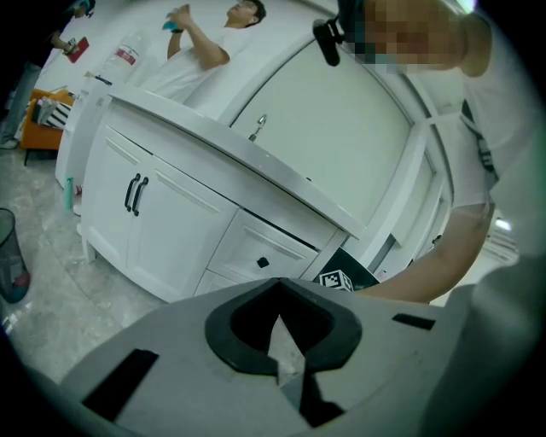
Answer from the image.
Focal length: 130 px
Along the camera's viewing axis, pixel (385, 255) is 164.2 centimeters out.
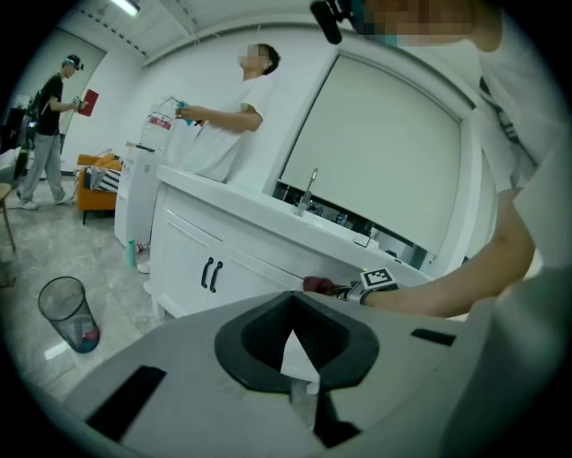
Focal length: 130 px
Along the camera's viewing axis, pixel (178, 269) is 40.6 centimeters out.
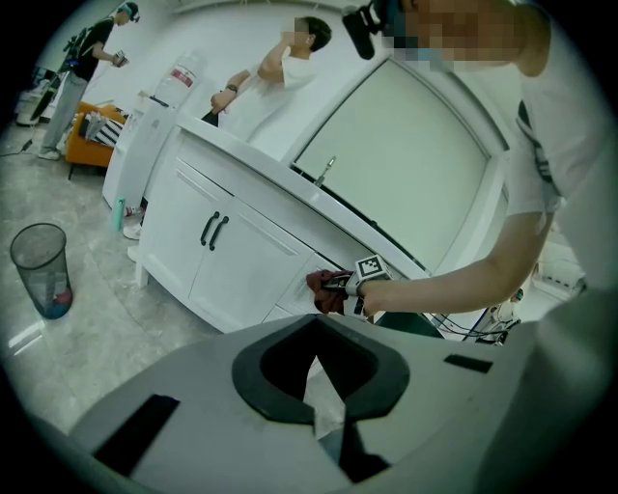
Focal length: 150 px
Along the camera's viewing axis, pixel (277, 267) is 42.9 centimeters out.
